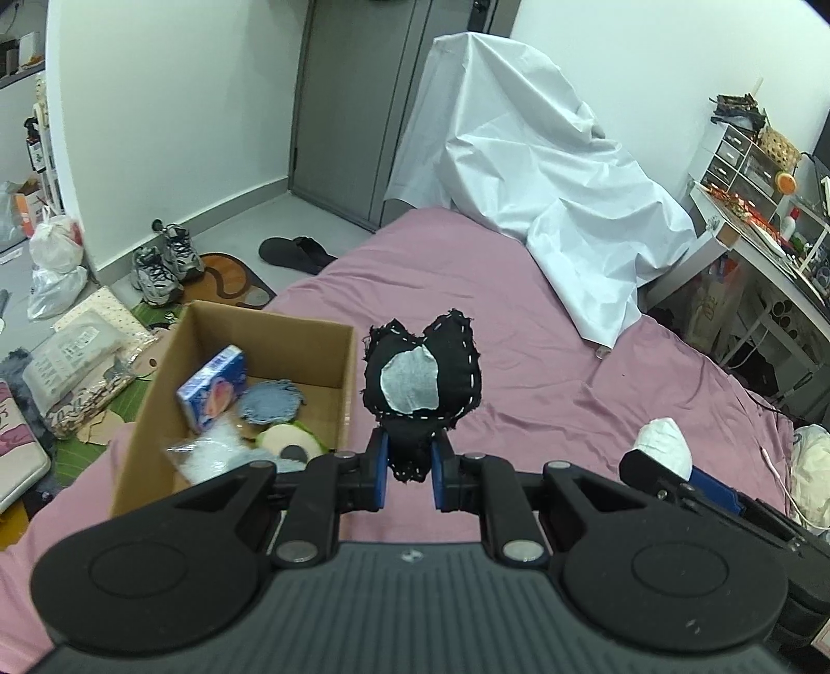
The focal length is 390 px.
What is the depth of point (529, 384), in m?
0.43
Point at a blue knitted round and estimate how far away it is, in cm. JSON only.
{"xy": [270, 405], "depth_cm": 32.0}
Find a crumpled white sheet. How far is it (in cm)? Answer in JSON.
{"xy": [545, 171], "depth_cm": 71.9}
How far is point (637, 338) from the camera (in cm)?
53.2
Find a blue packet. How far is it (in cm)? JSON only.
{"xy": [213, 389], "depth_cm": 29.2}
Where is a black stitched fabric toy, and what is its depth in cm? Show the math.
Location: (423, 376)
Opposite edges: (367, 407), (481, 387)
Size in the image = √((481 - 367)² + (407 - 387)²) = 116 px
Physical size ≈ 4.4 cm
Distance = focal length · physical size / size in the image = 390 · 4.4 / 116 = 14.8 cm
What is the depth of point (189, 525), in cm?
6.0
